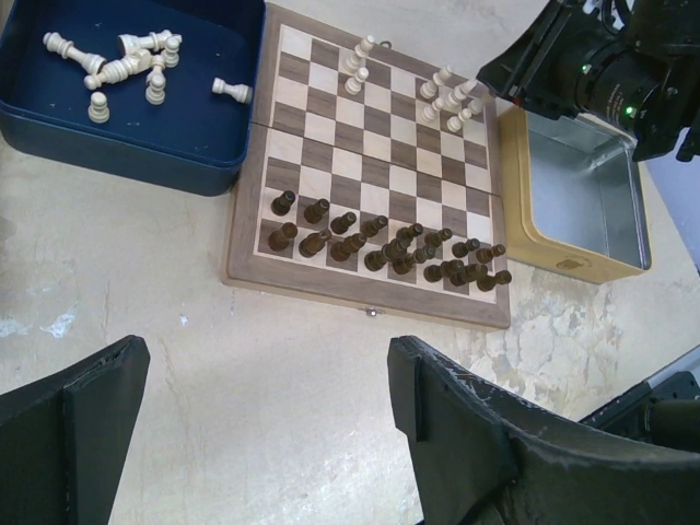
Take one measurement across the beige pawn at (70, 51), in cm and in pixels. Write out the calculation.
True size: about 5.0 cm
Endpoints: (44, 37), (101, 68)
Size in pixels = sqrt((101 - 44)^2 + (68 - 37)^2) = 65 px
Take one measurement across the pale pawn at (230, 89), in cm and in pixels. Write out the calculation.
True size: about 3.6 cm
Endpoints: (213, 84), (251, 96)
Size in pixels = sqrt((251 - 213)^2 + (96 - 84)^2) = 40 px
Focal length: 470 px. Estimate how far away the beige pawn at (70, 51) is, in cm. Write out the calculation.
Distance = focal length * true size / size in pixels = 470 * 5.0 / 65 = 36.2 cm
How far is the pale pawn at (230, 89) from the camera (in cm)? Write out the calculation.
Distance = focal length * true size / size in pixels = 470 * 3.6 / 40 = 42.3 cm
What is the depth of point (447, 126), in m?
0.51
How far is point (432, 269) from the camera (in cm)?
44.2
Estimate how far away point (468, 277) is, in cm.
44.9
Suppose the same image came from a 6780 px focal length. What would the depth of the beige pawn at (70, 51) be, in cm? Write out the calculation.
Distance = focal length * true size / size in pixels = 6780 * 5.0 / 65 = 521.5 cm
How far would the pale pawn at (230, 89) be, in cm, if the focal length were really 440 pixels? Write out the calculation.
Distance = focal length * true size / size in pixels = 440 * 3.6 / 40 = 39.6 cm
